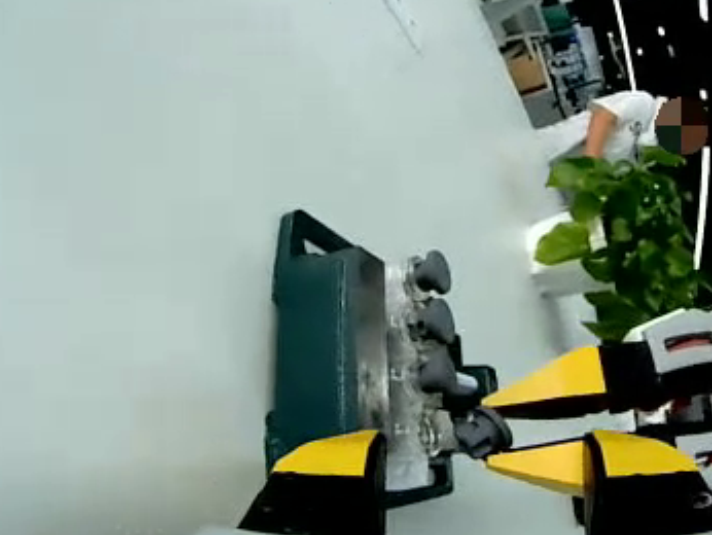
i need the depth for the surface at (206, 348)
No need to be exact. roughly 6in
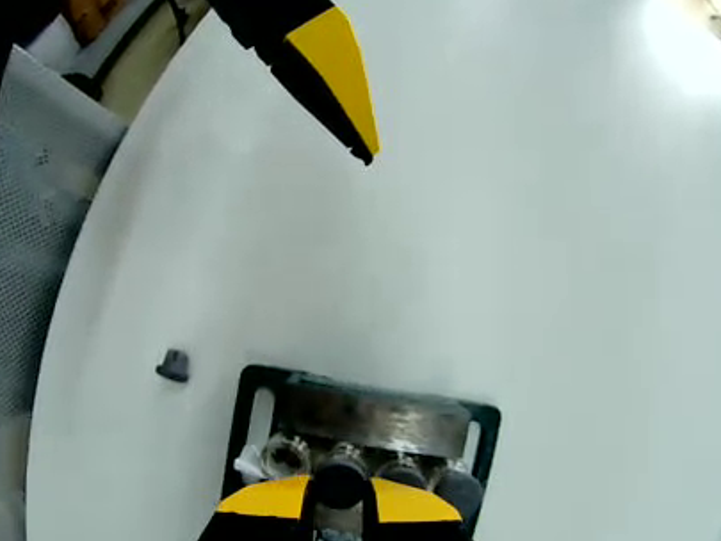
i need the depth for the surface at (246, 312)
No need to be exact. roughly 8in
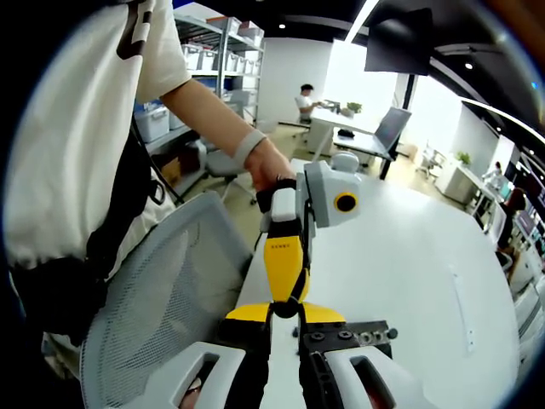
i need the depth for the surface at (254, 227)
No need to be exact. roughly 58in
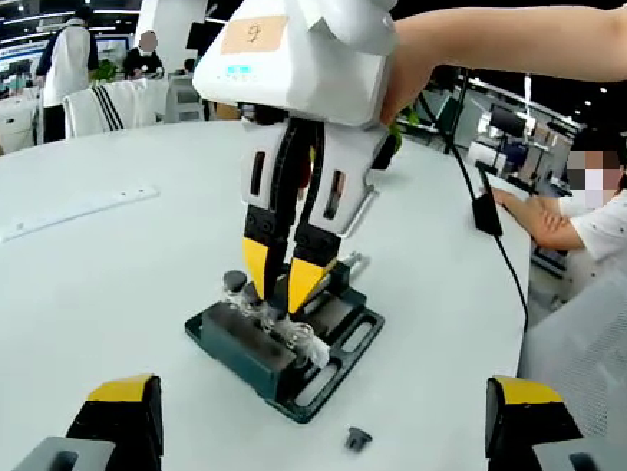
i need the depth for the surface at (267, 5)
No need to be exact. roughly 3in
